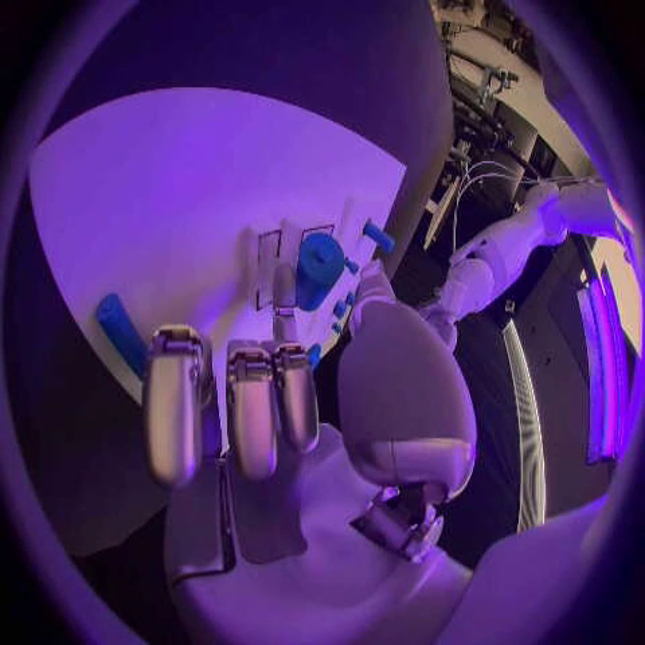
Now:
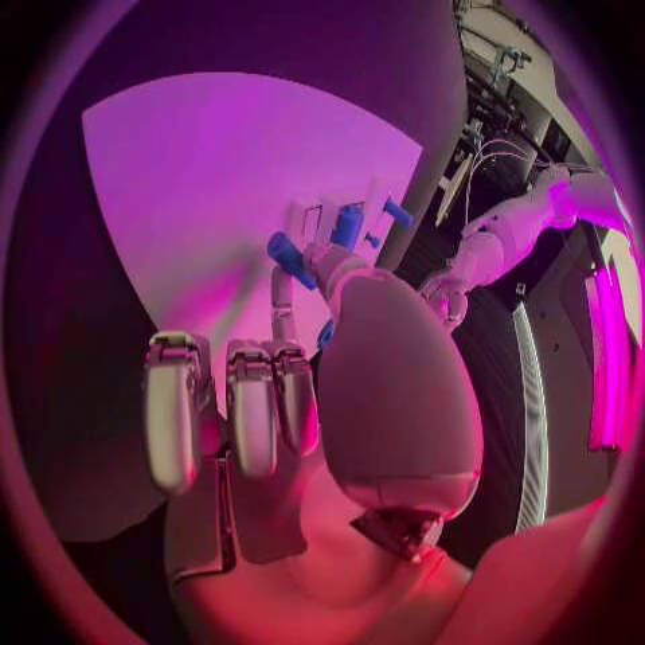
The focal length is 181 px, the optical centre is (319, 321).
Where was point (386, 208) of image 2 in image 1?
[366, 232]
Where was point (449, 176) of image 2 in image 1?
[436, 199]
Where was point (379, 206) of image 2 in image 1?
[357, 229]
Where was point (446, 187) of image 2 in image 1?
[434, 210]
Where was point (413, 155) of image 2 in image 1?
[397, 176]
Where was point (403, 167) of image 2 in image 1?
[385, 188]
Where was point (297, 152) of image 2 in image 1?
[248, 170]
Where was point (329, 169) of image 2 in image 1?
[292, 189]
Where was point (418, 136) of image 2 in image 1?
[401, 155]
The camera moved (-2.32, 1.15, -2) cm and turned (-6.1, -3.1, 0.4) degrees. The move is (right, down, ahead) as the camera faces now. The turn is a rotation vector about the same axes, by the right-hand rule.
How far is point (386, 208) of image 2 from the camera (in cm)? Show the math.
Same point in image 1: (366, 232)
Lens distortion: too large to triangulate
Depth ≈ 23.7 cm
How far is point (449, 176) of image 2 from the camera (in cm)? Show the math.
Same point in image 1: (436, 199)
Lens distortion: too large to triangulate
Depth ≈ 107.8 cm
